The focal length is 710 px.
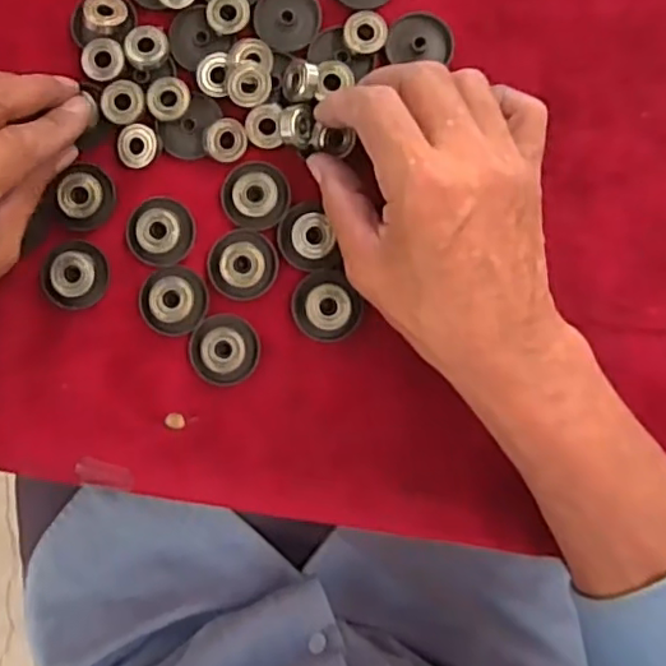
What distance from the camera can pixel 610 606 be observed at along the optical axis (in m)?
0.331

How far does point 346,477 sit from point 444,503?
4.8 cm

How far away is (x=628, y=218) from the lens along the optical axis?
0.356m

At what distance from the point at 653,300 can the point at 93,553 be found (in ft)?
1.283

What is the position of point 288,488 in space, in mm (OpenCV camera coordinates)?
(-23, 69, 354)

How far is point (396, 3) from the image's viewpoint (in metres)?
0.338

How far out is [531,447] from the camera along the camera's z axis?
306mm

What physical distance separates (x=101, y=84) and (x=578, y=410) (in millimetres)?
255

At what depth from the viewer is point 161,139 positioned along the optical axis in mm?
331

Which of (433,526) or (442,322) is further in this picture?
(433,526)

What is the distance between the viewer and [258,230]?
339 mm

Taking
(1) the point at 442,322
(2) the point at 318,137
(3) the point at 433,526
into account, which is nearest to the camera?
(1) the point at 442,322

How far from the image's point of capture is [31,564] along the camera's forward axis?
52.1 cm

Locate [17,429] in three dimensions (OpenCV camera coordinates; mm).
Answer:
(-155, 45, 346)

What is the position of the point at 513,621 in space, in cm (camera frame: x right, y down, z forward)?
(11.5, 18.5, 54.1)

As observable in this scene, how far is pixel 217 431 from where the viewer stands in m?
0.353

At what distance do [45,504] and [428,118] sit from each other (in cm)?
39.4

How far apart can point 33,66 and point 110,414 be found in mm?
179

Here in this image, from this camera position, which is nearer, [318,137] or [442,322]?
[442,322]

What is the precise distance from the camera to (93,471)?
1.157 feet

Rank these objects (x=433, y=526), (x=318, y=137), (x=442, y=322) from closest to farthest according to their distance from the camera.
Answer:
(x=442, y=322) < (x=318, y=137) < (x=433, y=526)

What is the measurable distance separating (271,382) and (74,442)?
0.328 ft
